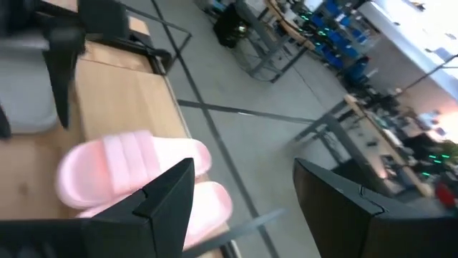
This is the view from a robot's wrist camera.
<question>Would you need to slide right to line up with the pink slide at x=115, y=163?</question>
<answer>No</answer>
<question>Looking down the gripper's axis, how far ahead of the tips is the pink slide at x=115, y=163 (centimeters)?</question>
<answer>17.6 cm</answer>
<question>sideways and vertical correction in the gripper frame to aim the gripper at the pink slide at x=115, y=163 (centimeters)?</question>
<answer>16.0 cm to the left / 9.8 cm down</answer>
